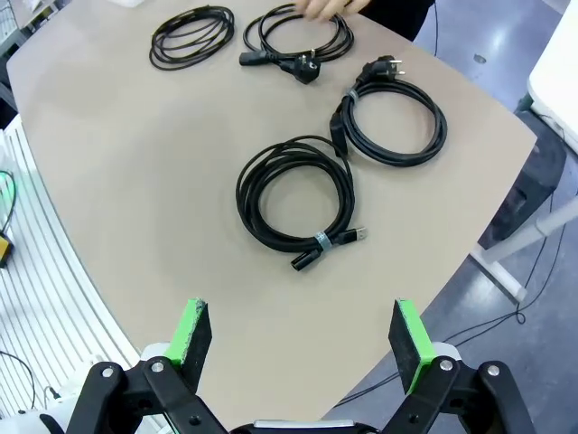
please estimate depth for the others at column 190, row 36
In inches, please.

20.1

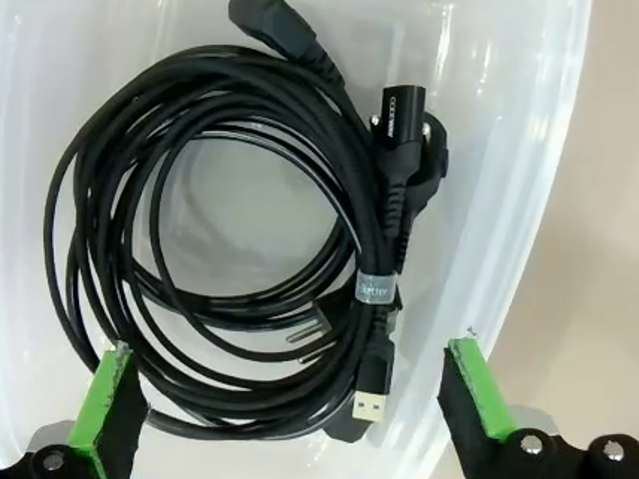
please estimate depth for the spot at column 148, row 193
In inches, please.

10.7

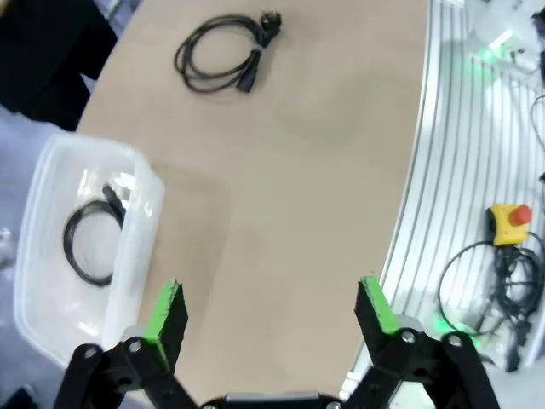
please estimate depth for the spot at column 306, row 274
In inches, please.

17.1

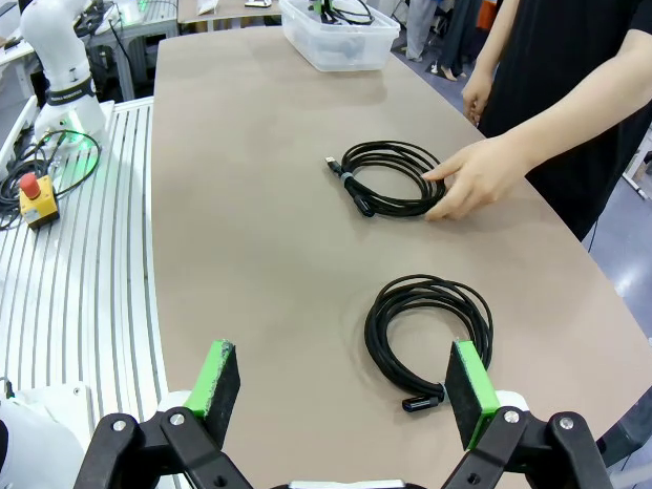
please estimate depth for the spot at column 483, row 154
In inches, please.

18.0

